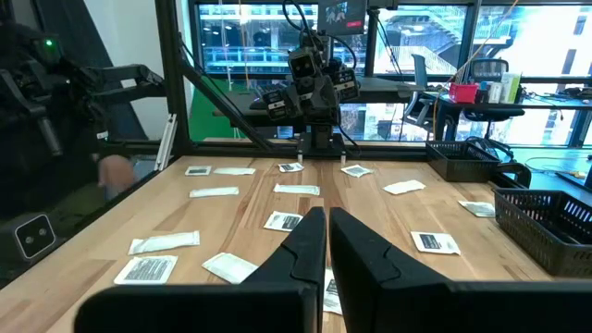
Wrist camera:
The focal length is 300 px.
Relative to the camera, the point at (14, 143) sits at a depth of 1.8 feet.
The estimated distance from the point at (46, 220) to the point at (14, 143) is 1.0 feet.
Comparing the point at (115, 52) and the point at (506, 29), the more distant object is the point at (506, 29).
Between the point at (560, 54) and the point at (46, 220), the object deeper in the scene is the point at (560, 54).
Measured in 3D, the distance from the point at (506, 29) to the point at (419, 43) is 2.2 feet.
